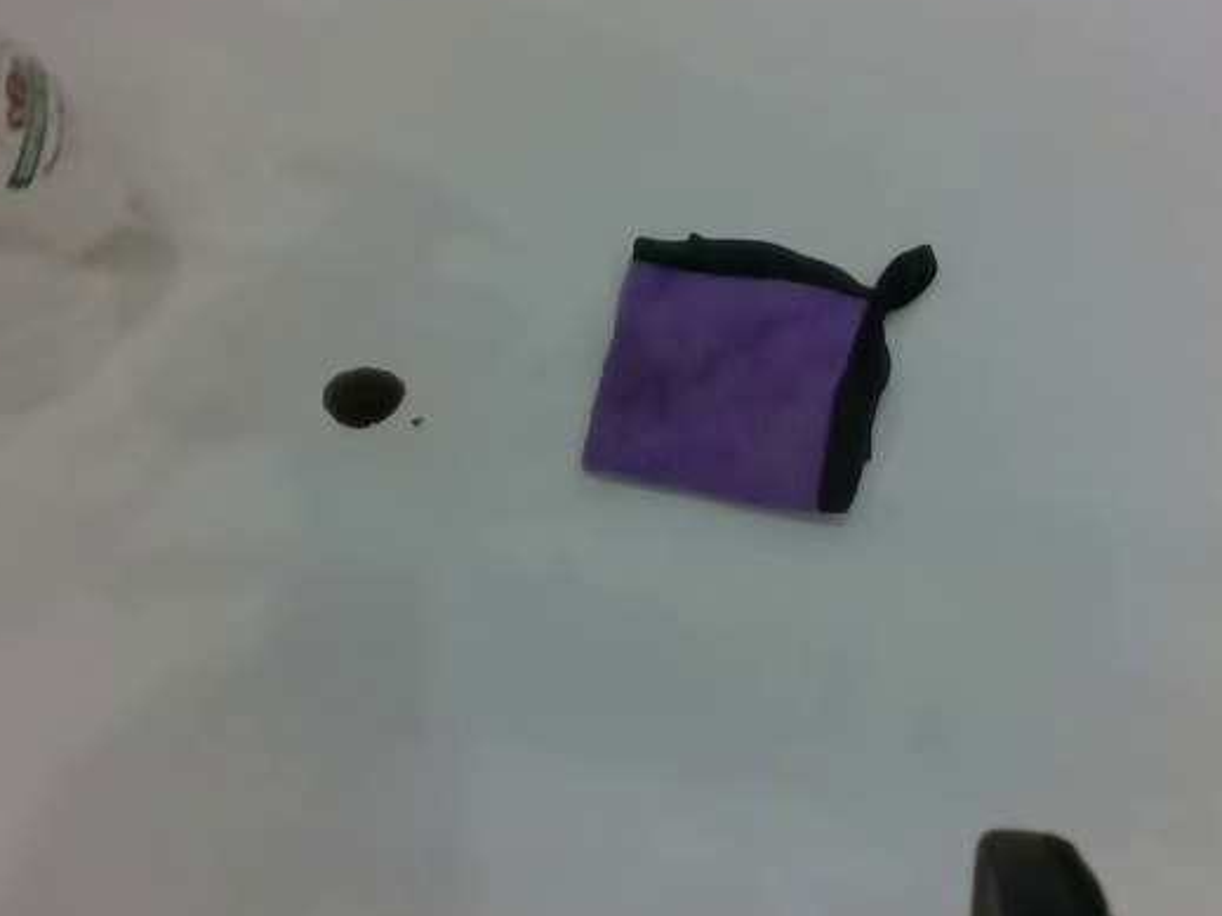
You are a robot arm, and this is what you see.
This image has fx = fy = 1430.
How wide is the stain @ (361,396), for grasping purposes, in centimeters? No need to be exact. About 3 centimeters
